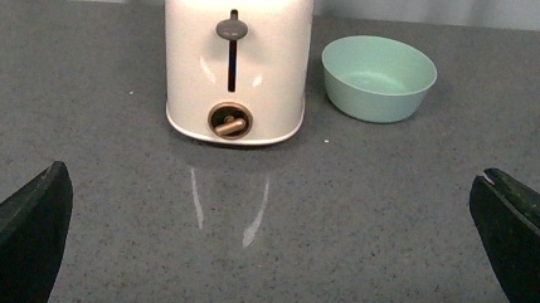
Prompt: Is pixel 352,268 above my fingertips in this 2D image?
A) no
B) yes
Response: A) no

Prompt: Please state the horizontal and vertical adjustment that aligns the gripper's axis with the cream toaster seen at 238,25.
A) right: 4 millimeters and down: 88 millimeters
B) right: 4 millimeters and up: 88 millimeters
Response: A) right: 4 millimeters and down: 88 millimeters

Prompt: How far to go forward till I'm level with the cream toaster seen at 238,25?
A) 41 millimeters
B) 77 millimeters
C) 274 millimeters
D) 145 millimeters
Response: C) 274 millimeters

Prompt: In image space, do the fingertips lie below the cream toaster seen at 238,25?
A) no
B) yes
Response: B) yes

